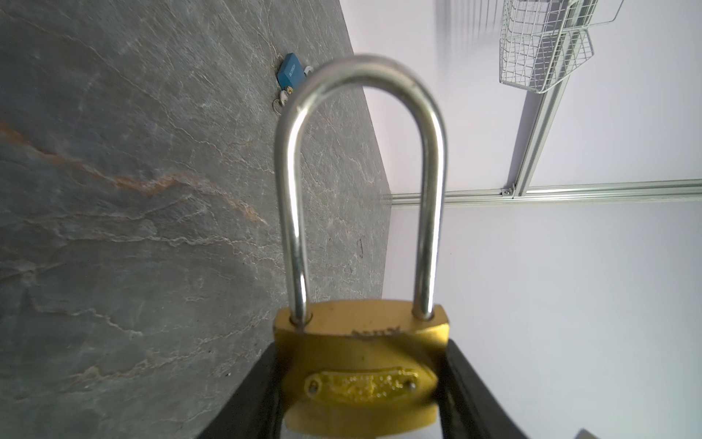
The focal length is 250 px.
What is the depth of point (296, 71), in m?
0.27
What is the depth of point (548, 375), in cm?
55.2
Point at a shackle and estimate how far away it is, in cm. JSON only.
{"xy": [371, 70], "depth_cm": 5.7}
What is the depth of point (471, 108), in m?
0.59
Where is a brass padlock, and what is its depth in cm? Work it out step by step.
Location: (359, 352)
Edges: (283, 246), (437, 246)
Apparent size = 437 - 283 = 154 px
Real size ≈ 4.5 cm
Depth = focal length * real size / apparent size = 250 * 4.5 / 154 = 7.3 cm
